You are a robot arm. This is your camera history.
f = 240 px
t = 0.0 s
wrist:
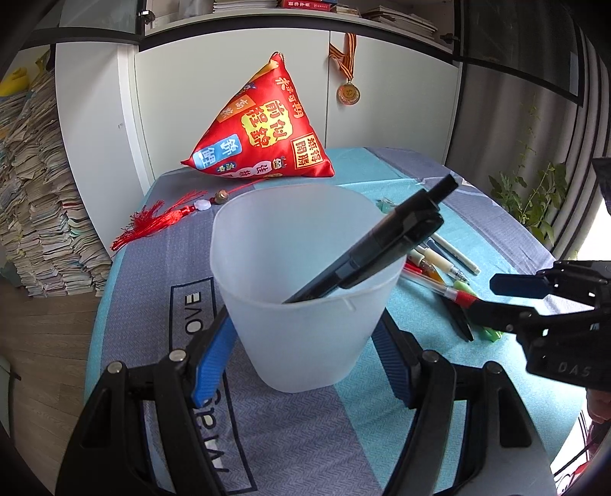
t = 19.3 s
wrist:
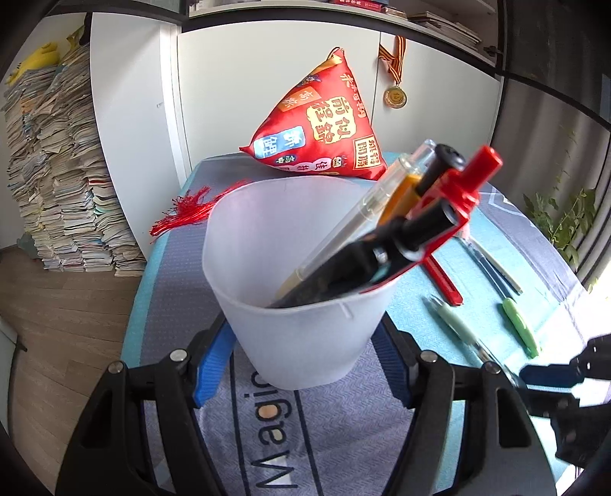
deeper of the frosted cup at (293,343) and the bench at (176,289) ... The bench.
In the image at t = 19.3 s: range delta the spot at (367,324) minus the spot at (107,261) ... -27.2 inches.
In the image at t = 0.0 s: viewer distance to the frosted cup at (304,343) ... 2.9 inches.
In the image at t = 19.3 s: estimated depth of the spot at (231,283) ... 3.9 inches.
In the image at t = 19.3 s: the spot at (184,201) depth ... 10.1 inches.
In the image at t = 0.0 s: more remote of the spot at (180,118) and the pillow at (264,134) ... The spot at (180,118).
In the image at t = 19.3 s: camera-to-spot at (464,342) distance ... 5.5 inches.
